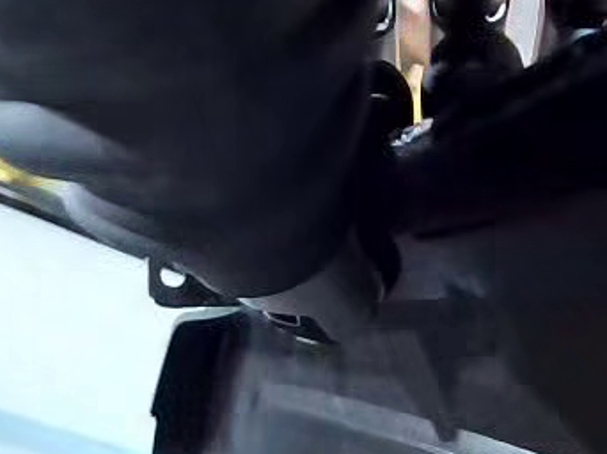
Is it more than 20 cm from the camera to the point at x=599, y=229?
no
What is the direct line distance between the point at x=599, y=229 and the point at x=433, y=195 in centimetres?
2.4 cm
Find the distance between the point at x=433, y=195 and the camera. (Unit: centimetres)
8.3 cm
camera to the point at x=583, y=382 distance pls
(Unit: centimetres)
7.7 cm
For this image, determine the depth of the point at x=274, y=204. (Unit: centimetres)
6.3 cm
how about the point at x=586, y=426, is it farther than 3 cm from the camera
yes
How much distance lies between the point at x=265, y=164 and the point at x=583, y=382, point to point in centimetres?
5.9 cm
The point at x=483, y=426: less than 20 cm from camera?
yes
